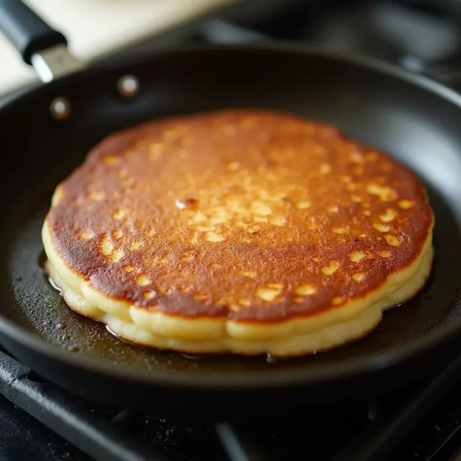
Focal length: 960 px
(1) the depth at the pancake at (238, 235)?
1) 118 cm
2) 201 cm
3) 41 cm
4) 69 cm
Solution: 3) 41 cm
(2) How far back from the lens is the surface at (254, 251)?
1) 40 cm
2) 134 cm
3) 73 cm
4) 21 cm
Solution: 1) 40 cm
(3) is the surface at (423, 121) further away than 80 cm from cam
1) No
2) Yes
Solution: 1) No
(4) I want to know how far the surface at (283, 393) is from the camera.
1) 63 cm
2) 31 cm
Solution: 2) 31 cm
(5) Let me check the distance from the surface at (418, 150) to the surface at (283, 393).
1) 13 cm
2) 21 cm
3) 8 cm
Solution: 2) 21 cm
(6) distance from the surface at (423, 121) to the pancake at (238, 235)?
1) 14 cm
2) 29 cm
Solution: 1) 14 cm
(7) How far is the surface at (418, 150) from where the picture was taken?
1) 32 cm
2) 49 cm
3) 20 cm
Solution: 2) 49 cm
